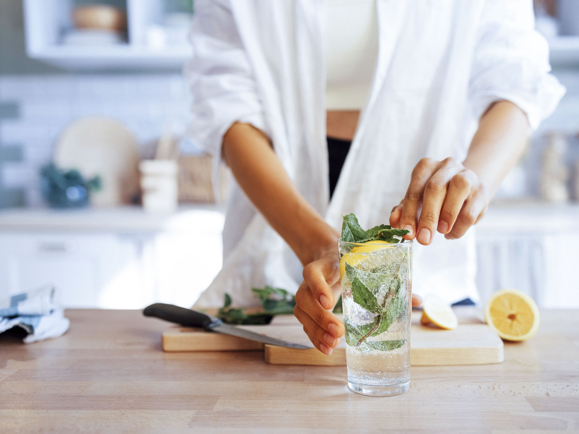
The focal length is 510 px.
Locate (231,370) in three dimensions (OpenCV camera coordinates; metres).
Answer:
(-0.08, 0.22, 0.75)

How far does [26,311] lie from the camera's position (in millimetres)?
927

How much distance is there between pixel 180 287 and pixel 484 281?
1302mm

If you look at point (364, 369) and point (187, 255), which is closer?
point (364, 369)

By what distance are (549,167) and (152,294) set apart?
6.57ft

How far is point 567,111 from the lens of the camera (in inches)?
104

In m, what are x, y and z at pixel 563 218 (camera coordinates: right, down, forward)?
(1.11, 0.01, 2.05)

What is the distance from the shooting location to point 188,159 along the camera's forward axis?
2.64 metres

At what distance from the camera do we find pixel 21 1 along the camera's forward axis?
9.20 feet

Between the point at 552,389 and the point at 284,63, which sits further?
the point at 284,63

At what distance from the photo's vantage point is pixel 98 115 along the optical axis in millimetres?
2805

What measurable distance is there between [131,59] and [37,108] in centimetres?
70

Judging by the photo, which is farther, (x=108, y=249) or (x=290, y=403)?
(x=108, y=249)

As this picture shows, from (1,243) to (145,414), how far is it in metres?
1.99

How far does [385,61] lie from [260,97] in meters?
0.27

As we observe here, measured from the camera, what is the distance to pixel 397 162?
111 cm

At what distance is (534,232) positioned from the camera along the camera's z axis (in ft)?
6.79

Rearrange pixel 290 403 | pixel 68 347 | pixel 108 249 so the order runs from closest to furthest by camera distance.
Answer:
pixel 290 403
pixel 68 347
pixel 108 249

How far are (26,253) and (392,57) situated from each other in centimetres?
189

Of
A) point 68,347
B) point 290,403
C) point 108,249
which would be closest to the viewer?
point 290,403

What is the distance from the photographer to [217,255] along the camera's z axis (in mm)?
2240

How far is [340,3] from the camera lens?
3.58ft

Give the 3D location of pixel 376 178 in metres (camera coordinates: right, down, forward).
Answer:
(0.19, -0.08, 1.10)
